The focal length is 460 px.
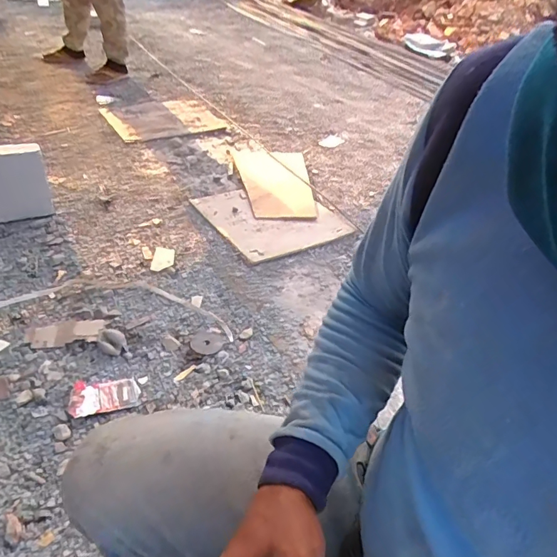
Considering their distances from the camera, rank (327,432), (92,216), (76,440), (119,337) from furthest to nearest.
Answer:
(92,216)
(119,337)
(76,440)
(327,432)

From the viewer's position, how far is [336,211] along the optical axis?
5.160ft

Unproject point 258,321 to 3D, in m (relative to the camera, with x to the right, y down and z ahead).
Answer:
(-0.047, 0.102, 1.109)

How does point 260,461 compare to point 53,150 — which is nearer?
point 260,461

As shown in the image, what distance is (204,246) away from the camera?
4.370 ft

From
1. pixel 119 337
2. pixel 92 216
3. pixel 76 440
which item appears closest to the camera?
pixel 76 440

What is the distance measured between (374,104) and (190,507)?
254.2 centimetres

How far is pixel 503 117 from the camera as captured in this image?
221 mm

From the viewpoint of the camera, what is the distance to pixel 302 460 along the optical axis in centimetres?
35.8

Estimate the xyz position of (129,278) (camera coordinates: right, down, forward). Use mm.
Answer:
(-387, 1, 1202)

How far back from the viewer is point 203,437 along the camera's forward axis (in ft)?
1.665

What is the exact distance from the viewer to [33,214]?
146.2 cm

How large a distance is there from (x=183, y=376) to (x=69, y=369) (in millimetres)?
233

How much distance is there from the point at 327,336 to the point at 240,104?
224.7 cm

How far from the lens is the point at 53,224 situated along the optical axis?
134.8cm

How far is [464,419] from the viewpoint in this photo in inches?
9.50

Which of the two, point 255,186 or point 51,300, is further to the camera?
point 255,186

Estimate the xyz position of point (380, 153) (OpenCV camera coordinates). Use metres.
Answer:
(0.456, -0.562, 2.080)

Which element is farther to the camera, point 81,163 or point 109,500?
point 81,163

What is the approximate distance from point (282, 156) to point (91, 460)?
1.572m

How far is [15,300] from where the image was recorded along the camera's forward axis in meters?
1.092

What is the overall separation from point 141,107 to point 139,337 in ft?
5.011

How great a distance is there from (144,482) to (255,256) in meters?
0.871
